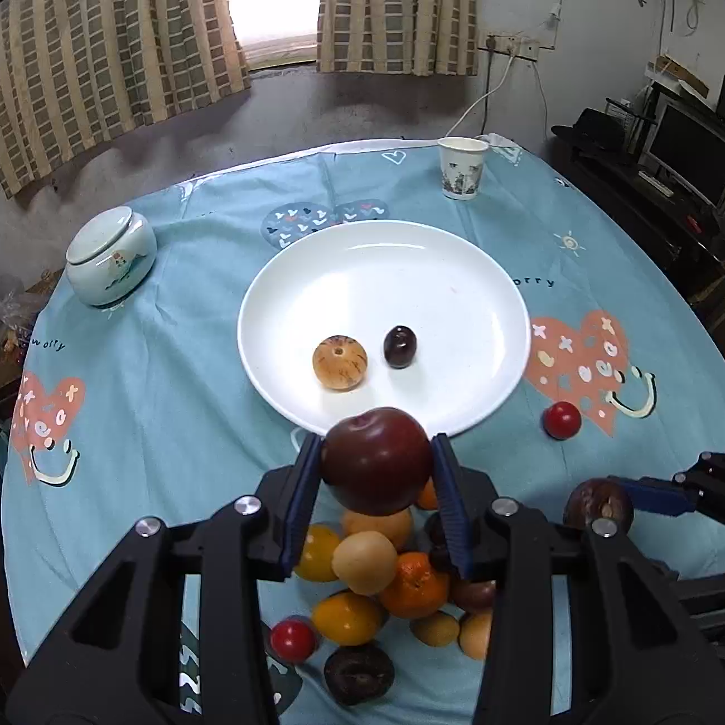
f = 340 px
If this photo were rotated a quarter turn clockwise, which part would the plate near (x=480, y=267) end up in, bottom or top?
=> bottom
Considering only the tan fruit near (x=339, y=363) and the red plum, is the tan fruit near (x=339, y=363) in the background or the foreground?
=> the background
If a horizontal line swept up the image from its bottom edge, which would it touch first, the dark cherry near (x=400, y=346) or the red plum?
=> the red plum
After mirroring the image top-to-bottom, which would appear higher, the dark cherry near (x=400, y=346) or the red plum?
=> the red plum
